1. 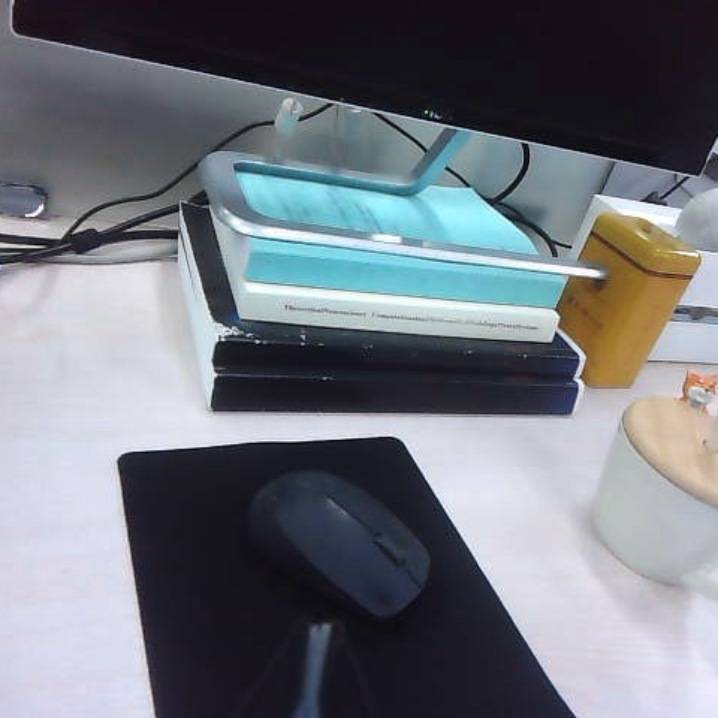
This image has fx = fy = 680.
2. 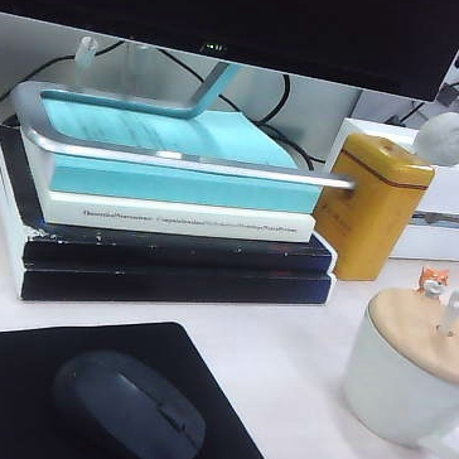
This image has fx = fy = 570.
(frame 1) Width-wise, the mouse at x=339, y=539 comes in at 5.5 centimeters.
